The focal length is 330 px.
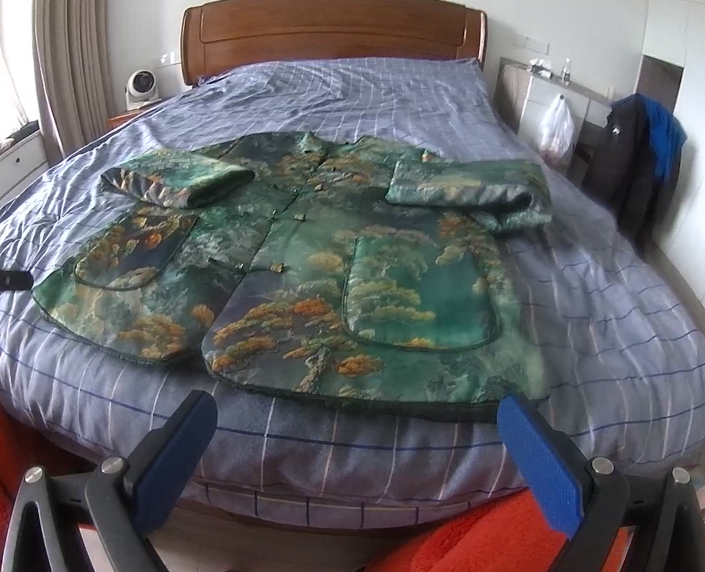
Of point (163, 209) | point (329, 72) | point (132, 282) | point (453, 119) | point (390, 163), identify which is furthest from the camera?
point (329, 72)

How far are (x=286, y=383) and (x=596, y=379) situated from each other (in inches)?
12.49

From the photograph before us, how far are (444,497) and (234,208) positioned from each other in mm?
419

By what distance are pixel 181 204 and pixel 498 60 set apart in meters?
2.161

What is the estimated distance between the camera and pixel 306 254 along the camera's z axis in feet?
1.155

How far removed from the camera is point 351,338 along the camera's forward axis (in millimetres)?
274

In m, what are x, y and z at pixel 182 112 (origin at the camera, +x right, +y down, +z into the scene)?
(-0.641, -0.660, 1.000)

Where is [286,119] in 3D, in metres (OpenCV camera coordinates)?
(-0.203, -0.512, 0.906)

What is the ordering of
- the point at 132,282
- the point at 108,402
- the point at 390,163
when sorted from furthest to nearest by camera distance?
the point at 390,163
the point at 132,282
the point at 108,402

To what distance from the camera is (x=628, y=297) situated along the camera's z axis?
0.366 metres

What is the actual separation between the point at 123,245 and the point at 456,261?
0.413 metres

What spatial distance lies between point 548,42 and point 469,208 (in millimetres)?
2163

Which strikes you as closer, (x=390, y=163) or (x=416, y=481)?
(x=416, y=481)

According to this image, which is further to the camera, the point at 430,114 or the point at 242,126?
the point at 430,114

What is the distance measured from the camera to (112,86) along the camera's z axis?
1643mm

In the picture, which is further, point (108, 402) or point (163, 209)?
point (163, 209)

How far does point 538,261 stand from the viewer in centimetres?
41.3

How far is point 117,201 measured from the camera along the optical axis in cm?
49.6

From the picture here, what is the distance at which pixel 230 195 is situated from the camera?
44.9 cm

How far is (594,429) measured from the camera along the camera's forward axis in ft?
0.759

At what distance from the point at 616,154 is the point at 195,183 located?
181.7cm

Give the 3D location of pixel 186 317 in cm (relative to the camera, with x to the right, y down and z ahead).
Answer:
(-15.3, 2.8, 27.8)

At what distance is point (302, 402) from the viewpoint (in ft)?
0.808
